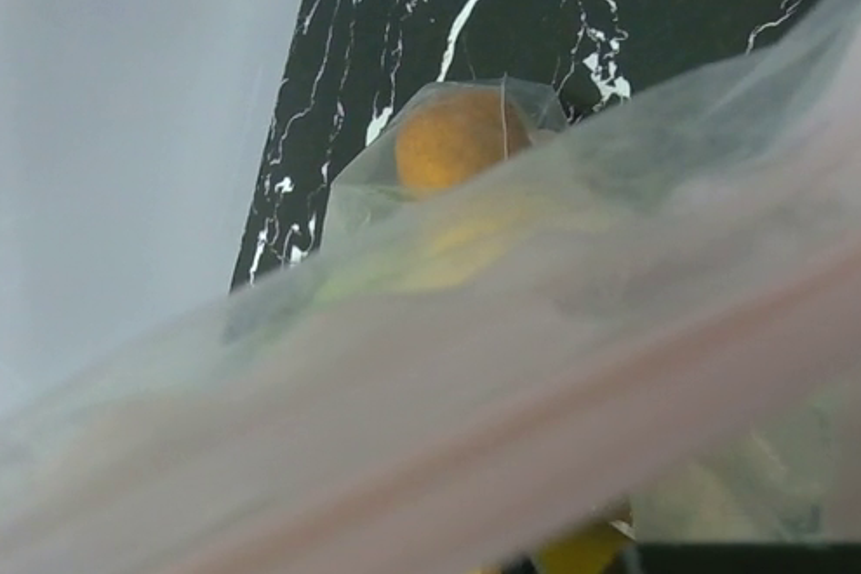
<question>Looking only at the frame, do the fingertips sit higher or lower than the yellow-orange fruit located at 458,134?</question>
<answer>In the frame, the fingertips appear lower than the yellow-orange fruit located at 458,134.</answer>
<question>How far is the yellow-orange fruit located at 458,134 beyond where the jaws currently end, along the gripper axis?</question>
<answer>12.9cm more.</answer>
